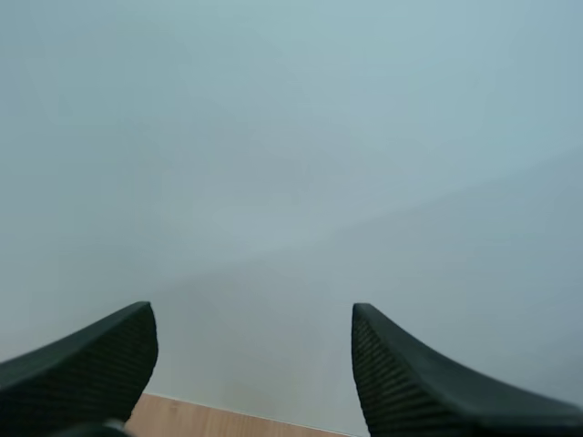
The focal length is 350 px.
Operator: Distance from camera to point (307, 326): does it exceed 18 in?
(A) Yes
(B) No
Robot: B
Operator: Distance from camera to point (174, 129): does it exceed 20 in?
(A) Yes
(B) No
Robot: B
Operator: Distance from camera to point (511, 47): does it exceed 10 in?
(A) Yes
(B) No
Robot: B
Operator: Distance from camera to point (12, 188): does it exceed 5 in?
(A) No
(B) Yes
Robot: B
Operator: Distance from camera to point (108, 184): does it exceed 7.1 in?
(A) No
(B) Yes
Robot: B
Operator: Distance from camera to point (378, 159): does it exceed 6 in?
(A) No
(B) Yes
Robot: B
